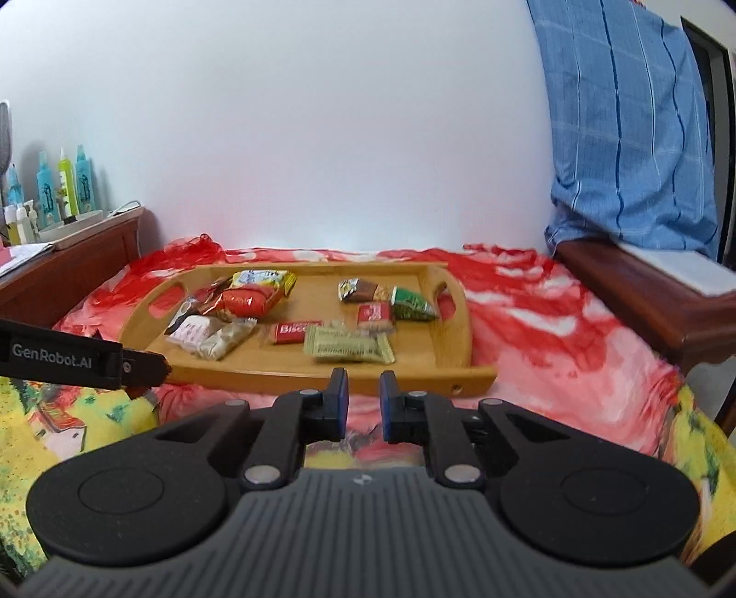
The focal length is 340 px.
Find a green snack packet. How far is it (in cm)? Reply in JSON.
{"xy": [407, 304], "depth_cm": 34.4}
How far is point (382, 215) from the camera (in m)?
0.70
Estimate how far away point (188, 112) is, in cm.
63.2
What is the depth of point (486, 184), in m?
0.66
